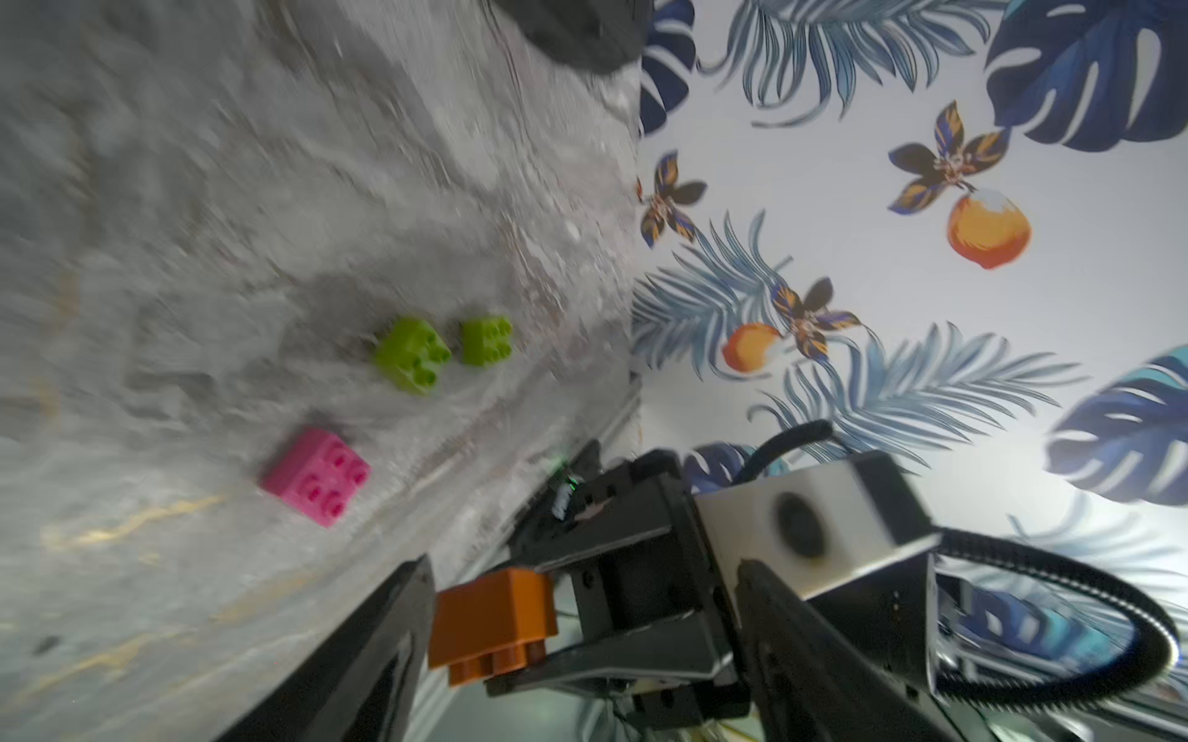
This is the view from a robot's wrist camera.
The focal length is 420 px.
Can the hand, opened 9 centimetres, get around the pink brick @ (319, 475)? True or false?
True.
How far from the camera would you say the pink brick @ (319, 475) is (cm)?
About 19.6 centimetres.
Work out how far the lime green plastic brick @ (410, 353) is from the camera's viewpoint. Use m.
About 0.230 metres.
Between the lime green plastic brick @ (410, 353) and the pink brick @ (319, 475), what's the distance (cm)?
About 7.0 centimetres.
